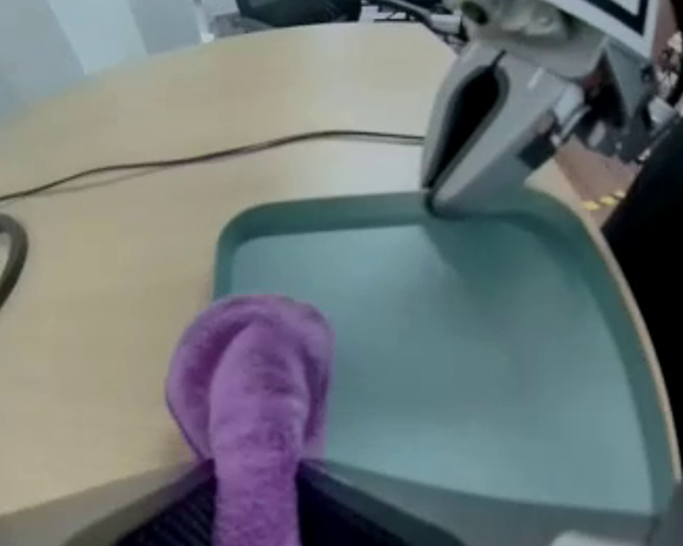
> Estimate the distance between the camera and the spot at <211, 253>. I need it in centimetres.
18.4
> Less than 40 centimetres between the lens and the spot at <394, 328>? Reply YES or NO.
YES
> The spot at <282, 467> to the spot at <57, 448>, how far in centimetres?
12.7
